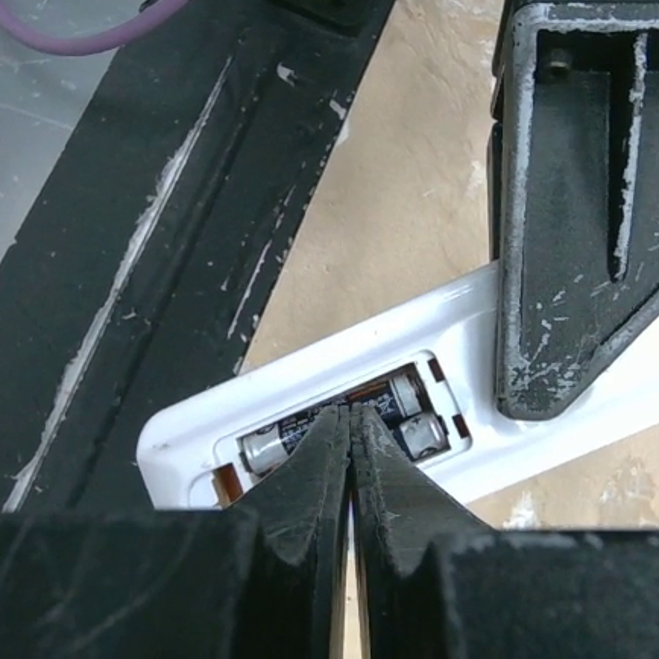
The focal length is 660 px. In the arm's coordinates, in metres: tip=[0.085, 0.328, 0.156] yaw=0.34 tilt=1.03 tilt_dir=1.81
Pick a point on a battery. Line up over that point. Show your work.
Battery: pixel (401, 404)
Where the gripper would land: (300, 431)
Offset right in the picture ≈ 0.012 m
Offset up in the picture ≈ 0.004 m
Picture right, in the arm's axes = (cos(yaw), sin(yaw)) = (cos(0.34), sin(0.34)) = (0.943, 0.333)
Picture up, in the arm's axes = (-sin(yaw), cos(yaw)) = (-0.333, 0.943)
Move = offset right × picture right + offset up × picture up = 0.012 × (0.943, 0.333) + 0.004 × (-0.333, 0.943) = (0.010, 0.008) m
Goal = tip + move = (0.085, 0.328) + (0.010, 0.008) = (0.095, 0.336) m
Length of the move = √(0.010² + 0.008²) = 0.013 m
Already lined up (within 0.02 m)? 0.013 < 0.02, so yes
